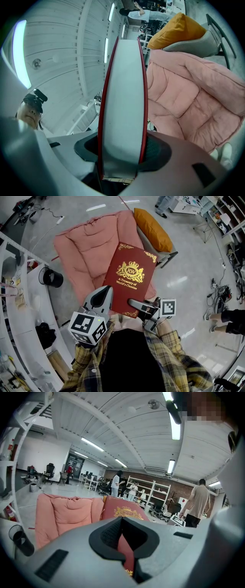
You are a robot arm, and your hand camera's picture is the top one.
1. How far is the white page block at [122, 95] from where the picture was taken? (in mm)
roughly 81 millimetres
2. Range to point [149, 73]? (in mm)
roughly 517 millimetres
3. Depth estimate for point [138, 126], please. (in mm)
roughly 72 millimetres
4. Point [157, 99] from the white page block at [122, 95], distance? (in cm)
roughly 61.9 centimetres
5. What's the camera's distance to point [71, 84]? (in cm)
roughly 157.5 centimetres
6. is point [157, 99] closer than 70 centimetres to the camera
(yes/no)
yes
